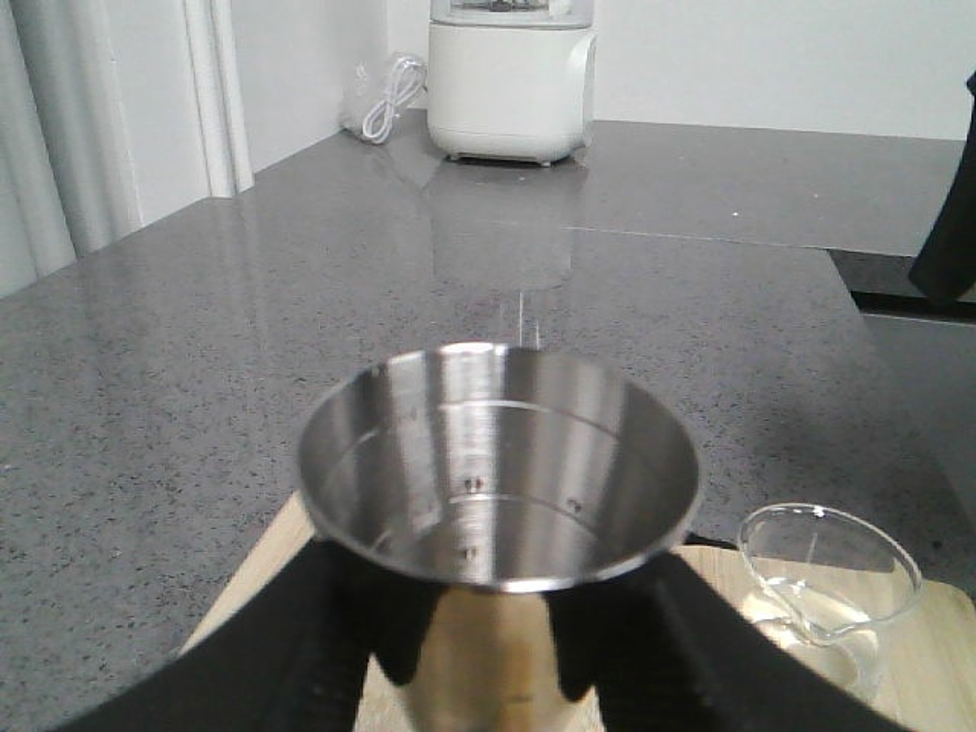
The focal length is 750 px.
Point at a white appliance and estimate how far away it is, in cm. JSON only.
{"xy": [510, 75], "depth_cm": 90.9}
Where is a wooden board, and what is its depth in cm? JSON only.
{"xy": [926, 693], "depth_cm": 25.2}
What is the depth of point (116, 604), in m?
0.30
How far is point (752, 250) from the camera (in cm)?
70.4
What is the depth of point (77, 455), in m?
0.39
